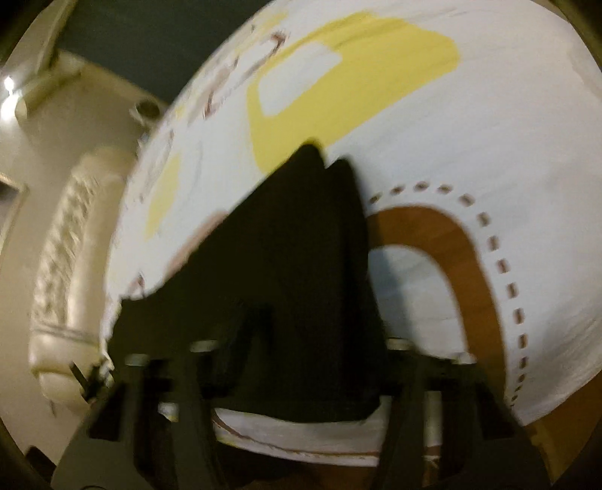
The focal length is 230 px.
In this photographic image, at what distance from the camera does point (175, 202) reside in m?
0.337

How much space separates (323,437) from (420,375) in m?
0.080

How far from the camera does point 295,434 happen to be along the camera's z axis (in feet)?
0.355

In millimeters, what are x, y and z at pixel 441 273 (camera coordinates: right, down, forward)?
(62, 13, 88)

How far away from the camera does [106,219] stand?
1.201 m

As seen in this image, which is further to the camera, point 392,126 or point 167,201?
point 167,201

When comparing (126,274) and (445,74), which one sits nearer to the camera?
(445,74)

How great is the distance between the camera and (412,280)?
0.314ft

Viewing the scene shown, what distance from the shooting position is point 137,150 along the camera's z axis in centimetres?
161.3

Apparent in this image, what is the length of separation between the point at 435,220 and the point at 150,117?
2.964m

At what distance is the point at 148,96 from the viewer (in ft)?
6.569

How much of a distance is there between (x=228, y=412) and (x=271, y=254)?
139mm

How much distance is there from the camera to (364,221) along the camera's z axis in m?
0.120

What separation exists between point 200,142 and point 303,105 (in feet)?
0.801

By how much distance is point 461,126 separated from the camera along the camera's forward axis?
0.298 ft

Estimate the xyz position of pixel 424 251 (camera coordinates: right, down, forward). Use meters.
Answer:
(0.057, 0.003, 0.096)

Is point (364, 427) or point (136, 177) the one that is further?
point (136, 177)
